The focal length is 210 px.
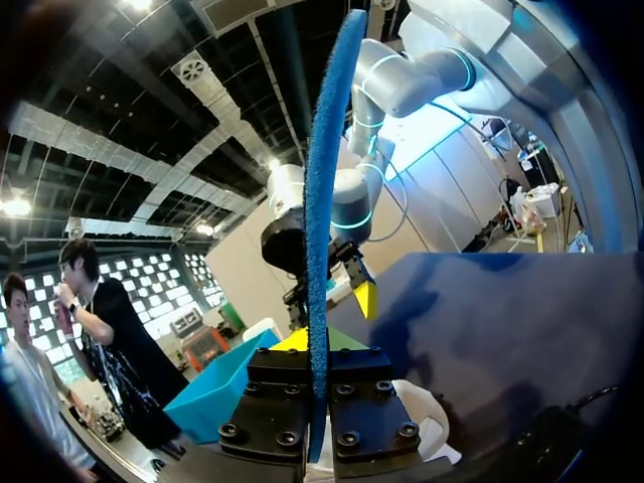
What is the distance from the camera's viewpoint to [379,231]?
82.34 inches

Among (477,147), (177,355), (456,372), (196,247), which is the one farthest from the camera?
(196,247)

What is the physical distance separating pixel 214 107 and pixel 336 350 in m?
6.00

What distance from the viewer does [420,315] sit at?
0.43 m

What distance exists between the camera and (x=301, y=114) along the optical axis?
551.0 centimetres

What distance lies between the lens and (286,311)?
2.49 meters

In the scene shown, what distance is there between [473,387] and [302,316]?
25.6 cm

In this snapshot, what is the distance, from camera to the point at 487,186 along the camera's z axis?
1980 mm

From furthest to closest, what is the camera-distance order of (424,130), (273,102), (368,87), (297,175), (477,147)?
1. (273,102)
2. (477,147)
3. (424,130)
4. (297,175)
5. (368,87)

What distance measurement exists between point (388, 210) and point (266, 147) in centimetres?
558.0

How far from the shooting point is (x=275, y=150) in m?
6.83

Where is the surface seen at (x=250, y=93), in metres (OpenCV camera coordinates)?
(-1.843, -4.034, 4.299)

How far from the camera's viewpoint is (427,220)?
2071 millimetres

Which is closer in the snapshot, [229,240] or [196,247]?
[229,240]

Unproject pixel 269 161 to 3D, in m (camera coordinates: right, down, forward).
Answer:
(-1.772, -2.954, 6.830)

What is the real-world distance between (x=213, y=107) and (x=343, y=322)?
578.3 centimetres

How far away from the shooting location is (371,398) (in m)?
0.06

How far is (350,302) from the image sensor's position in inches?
35.04

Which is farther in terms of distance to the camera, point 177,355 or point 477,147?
point 177,355

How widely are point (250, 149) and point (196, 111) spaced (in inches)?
85.80

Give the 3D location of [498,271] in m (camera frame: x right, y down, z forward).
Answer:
(0.375, 0.052, 0.329)

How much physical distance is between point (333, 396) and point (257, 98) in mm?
6300
